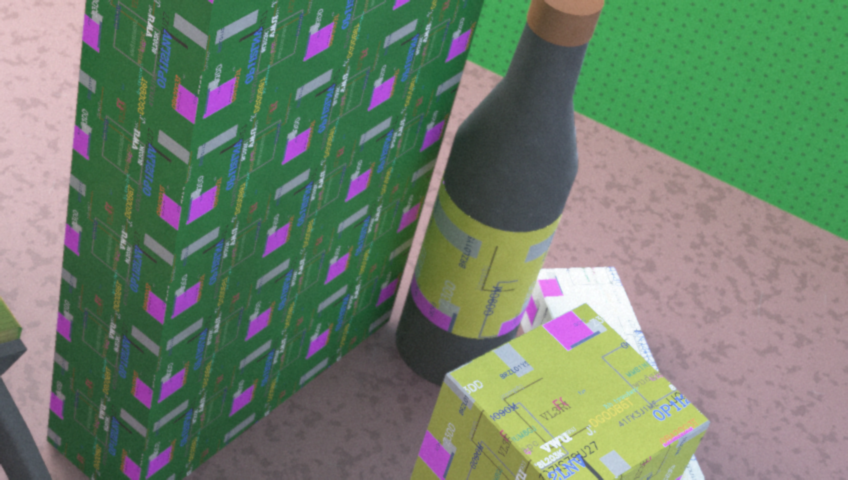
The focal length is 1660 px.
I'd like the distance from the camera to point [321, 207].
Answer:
71.9 centimetres
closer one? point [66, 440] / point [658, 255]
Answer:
point [66, 440]
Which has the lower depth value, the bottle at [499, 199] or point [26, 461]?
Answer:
point [26, 461]
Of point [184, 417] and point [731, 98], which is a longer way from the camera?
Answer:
point [731, 98]
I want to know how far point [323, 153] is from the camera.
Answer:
68.9 centimetres
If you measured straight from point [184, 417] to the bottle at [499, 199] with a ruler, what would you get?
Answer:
17.2 centimetres
